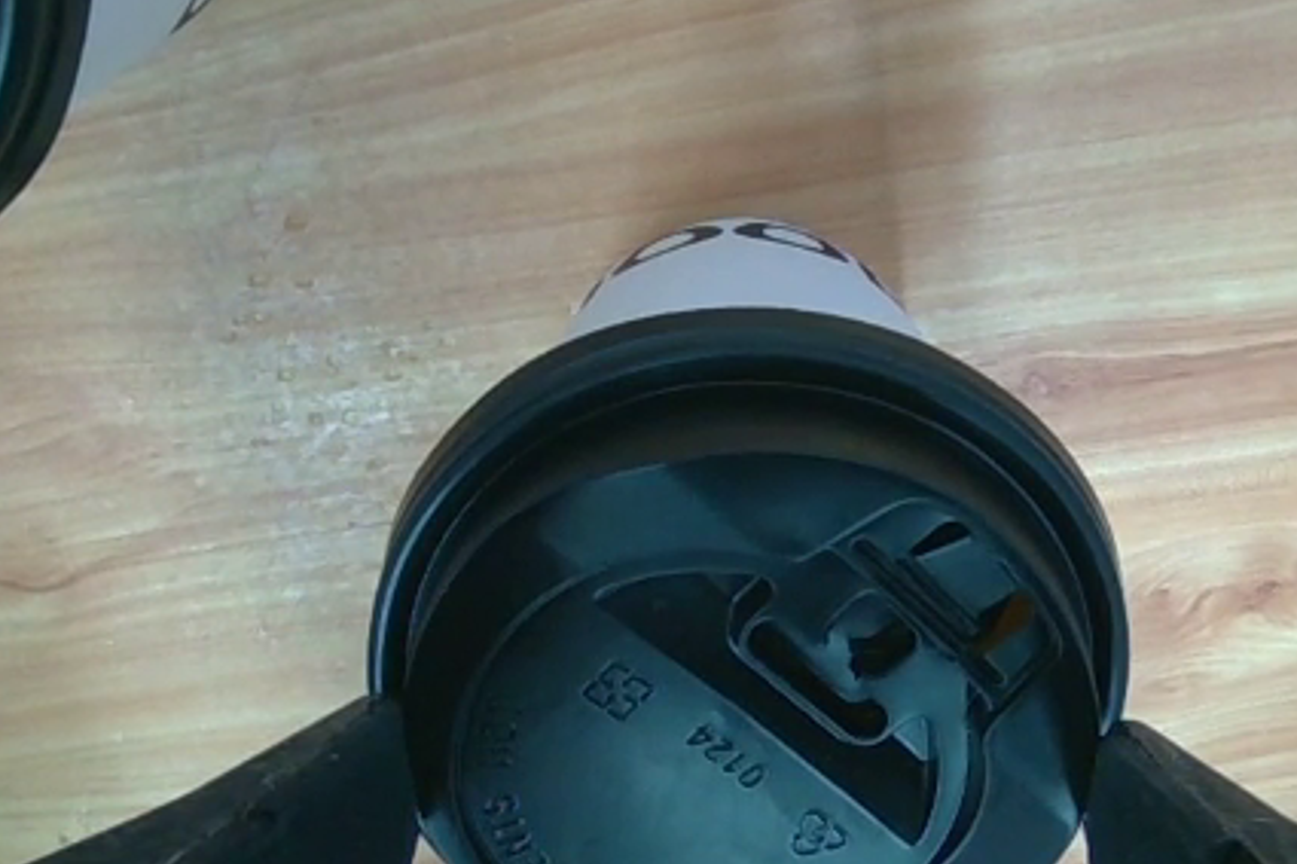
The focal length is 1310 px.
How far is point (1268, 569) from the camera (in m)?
0.277
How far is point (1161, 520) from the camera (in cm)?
27.0
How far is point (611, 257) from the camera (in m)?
0.238
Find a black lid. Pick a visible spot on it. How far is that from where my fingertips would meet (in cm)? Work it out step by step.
Where the fingertips would meet: at (749, 735), depth ≈ 14.9 cm
Black lid: at (746, 615), depth ≈ 13.6 cm
Forward = object depth − fingertip depth = 13.6 − 14.9 = -1.3 cm
Right of the fingertips ≈ 0.0 cm
Down from the fingertips ≈ -1.4 cm
Straight-line distance = √(forward² + right² + down²) = √((-1.3)² + 0.0² + (-1.4)²) = 1.9 cm
